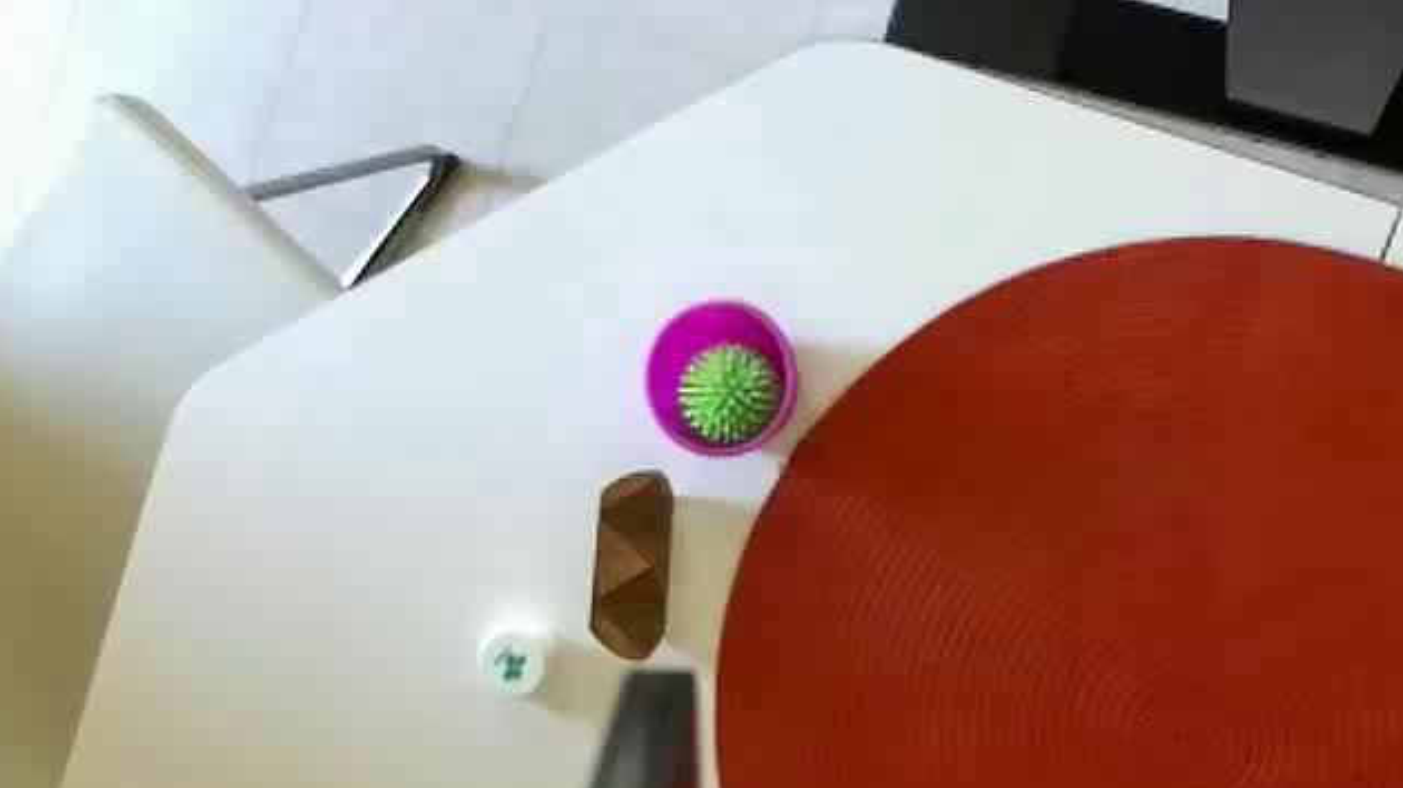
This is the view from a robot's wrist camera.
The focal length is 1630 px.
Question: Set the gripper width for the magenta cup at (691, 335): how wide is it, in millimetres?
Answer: That'd be about 59 mm.

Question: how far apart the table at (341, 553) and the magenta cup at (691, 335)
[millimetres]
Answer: Looks like 190 mm.

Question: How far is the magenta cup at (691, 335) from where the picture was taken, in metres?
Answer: About 0.613 m from the camera.

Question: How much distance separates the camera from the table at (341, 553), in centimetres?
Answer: Around 68.9 cm.

